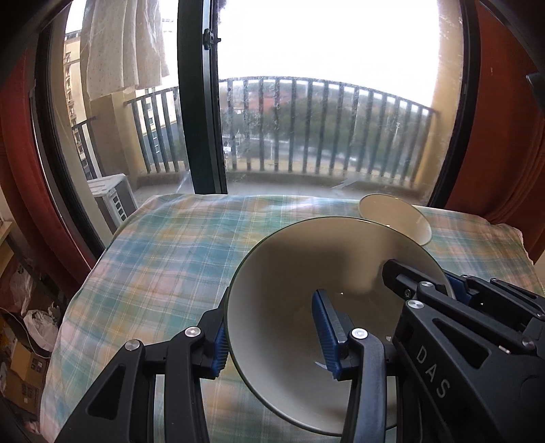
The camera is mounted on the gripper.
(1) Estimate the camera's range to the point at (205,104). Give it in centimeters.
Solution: 40.4 cm.
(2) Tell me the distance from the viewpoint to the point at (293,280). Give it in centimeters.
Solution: 13.1 cm.
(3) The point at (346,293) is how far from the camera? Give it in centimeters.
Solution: 14.1 cm.
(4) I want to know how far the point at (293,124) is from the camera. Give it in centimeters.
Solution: 48.7 cm.
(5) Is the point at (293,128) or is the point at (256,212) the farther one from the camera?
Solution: The point at (293,128).
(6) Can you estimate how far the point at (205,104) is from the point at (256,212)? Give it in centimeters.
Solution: 30.2 cm.
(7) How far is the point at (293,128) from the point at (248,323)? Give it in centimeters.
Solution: 52.0 cm.
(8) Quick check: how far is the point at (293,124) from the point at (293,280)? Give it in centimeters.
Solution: 48.2 cm.
